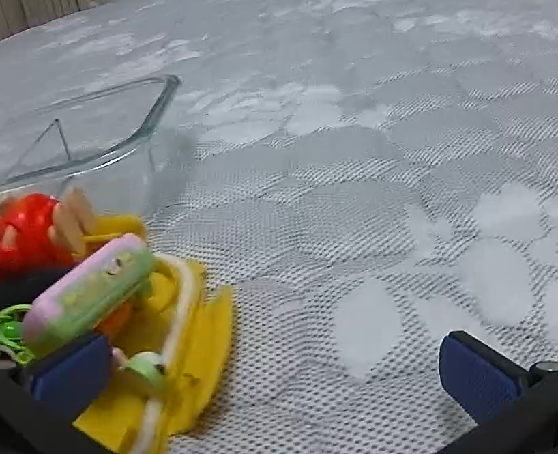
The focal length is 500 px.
Question: Do you have the tray in sight? Return a boolean.
Answer: true

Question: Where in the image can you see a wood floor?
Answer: no wood floor visible

Question: Between the spot at pixel <313, 373> and the grey patterned mattress at <478, 166>, which is further from where the shot was taken?
Answer: grey patterned mattress at <478, 166>

